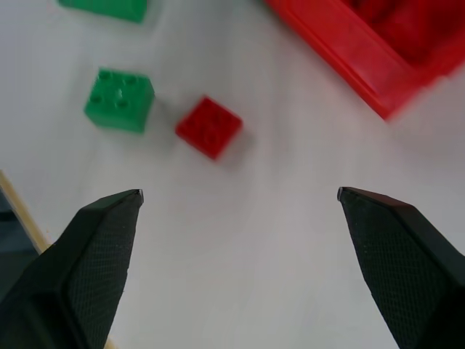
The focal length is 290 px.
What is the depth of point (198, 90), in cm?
19.8
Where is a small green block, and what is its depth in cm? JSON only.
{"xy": [121, 97], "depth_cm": 17.3}
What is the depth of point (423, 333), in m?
0.062
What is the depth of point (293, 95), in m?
0.198
